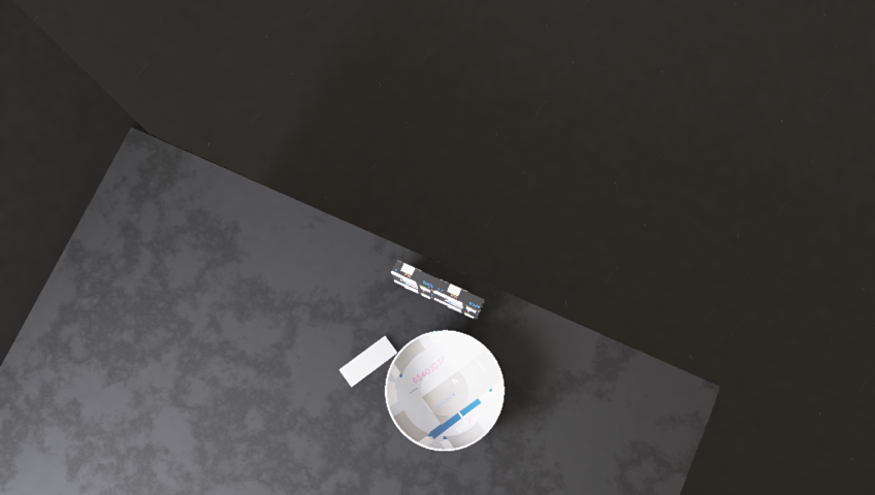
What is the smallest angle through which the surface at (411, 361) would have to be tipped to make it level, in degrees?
48 degrees
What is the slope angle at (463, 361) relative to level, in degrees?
41 degrees
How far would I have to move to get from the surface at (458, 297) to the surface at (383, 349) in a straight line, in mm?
149 mm
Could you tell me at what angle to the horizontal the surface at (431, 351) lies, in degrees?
45 degrees
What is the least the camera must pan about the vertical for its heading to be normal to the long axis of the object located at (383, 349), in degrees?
37 degrees
